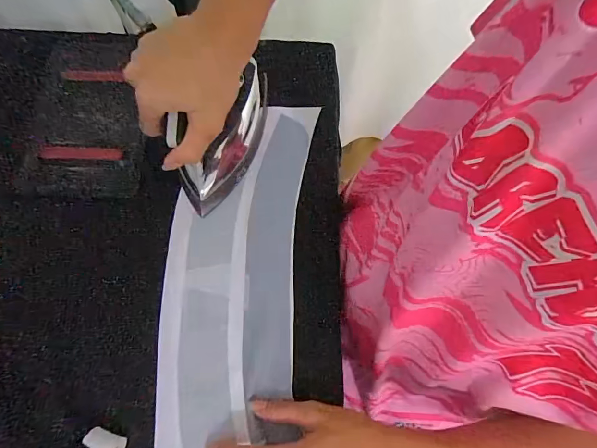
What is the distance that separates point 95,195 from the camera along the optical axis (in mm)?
435

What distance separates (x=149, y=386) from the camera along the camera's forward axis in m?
0.40

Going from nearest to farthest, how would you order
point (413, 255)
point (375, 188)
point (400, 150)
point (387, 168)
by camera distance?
point (413, 255) → point (400, 150) → point (387, 168) → point (375, 188)

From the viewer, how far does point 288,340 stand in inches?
14.31

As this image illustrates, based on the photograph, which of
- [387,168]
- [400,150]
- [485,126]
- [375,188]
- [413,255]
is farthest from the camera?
[375,188]

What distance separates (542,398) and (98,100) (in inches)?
22.11

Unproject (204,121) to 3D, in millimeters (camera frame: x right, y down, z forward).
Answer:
(-79, -86, 303)

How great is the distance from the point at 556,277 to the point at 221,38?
0.955 feet

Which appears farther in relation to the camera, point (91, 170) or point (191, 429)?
point (91, 170)

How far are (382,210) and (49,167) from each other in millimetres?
393

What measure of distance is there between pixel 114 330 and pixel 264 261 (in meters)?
0.20

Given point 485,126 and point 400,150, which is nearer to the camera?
point 485,126

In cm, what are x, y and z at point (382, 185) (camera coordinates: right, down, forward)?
(8.3, -3.8, 35.5)

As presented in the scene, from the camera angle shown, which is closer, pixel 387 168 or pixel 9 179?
pixel 387 168

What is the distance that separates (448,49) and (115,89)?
1.673 ft

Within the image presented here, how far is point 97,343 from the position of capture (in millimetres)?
407

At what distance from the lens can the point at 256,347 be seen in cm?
36.5

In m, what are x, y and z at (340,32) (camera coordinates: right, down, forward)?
(0.063, -0.288, 0.543)

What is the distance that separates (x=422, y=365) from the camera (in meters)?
0.32

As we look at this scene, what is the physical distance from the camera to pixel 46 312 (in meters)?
0.41

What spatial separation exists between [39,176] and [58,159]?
30mm

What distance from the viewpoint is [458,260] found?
8.57 inches

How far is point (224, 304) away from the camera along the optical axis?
0.38 metres
